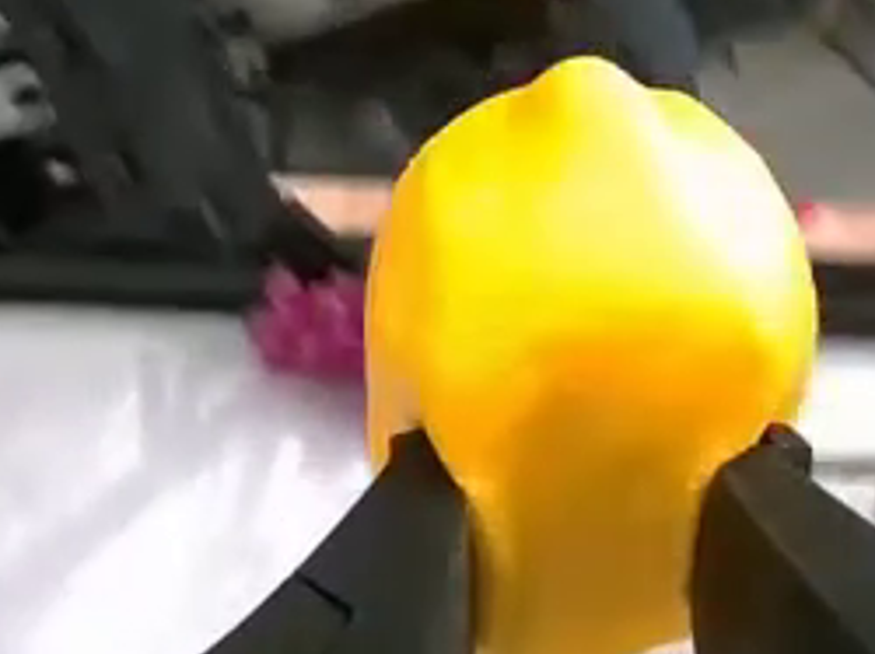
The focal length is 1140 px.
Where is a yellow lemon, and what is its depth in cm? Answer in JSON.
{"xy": [589, 361], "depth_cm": 9.9}
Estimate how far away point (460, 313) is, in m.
0.10
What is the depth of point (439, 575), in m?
0.07
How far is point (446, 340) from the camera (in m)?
0.10
